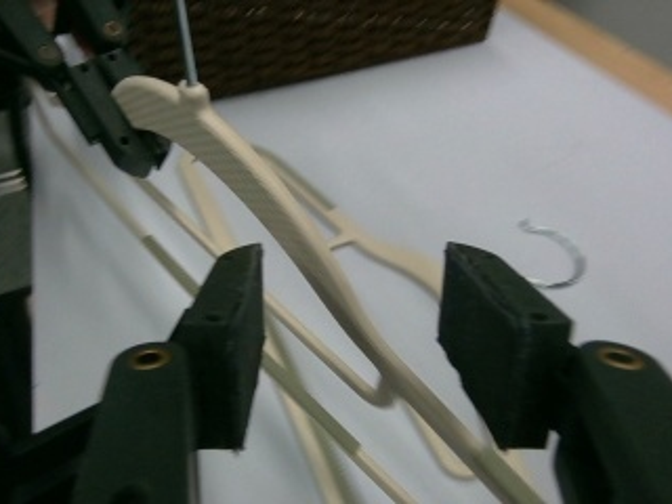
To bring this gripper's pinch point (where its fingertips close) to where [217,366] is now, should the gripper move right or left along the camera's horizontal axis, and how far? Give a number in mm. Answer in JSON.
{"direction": "left", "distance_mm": 22}

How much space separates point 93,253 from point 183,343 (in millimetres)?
254

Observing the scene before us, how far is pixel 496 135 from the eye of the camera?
14.51 inches

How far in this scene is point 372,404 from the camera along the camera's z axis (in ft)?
0.686

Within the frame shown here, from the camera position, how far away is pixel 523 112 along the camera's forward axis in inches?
15.34

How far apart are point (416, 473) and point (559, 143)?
277 mm

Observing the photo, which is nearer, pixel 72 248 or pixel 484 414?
pixel 484 414

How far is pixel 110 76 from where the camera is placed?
163 mm

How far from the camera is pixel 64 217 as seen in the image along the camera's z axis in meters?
0.307

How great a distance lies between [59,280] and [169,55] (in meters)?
0.193

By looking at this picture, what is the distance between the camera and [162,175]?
0.334 metres

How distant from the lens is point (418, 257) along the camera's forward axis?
288mm

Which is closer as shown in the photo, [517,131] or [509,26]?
[517,131]

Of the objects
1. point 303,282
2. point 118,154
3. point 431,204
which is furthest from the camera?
point 431,204

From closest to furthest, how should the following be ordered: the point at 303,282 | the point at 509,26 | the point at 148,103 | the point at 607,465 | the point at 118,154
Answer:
the point at 607,465
the point at 148,103
the point at 118,154
the point at 303,282
the point at 509,26

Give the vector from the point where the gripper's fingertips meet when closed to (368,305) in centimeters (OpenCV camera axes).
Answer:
(1.5, 2.5, 15.4)

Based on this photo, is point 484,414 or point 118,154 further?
point 118,154

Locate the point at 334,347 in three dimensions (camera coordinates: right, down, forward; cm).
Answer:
(-0.1, 5.2, 24.9)

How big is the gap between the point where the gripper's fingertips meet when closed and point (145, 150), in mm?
99

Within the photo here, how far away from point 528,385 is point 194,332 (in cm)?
5.4

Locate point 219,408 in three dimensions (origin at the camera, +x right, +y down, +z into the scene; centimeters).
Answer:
(-1.9, 2.5, 7.3)

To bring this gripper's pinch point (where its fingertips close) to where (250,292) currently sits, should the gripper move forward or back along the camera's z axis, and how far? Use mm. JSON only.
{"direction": "back", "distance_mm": 27}

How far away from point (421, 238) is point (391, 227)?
0.020m

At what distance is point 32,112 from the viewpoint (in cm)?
38.1

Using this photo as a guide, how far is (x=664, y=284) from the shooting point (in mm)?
279

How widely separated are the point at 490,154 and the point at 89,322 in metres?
0.300

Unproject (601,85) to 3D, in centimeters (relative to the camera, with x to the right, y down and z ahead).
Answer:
(23.8, -15.0, 41.8)
